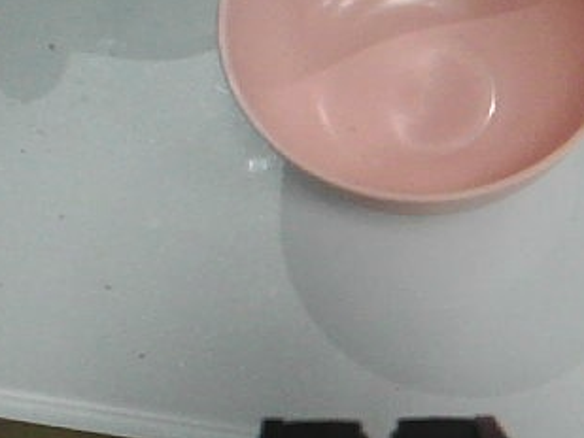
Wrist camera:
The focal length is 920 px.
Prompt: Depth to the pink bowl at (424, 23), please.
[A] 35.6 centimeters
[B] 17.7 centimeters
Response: A

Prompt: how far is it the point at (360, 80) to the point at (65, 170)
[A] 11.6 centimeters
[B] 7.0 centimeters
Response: A

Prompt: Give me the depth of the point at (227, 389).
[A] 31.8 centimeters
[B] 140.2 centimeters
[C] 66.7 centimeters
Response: A

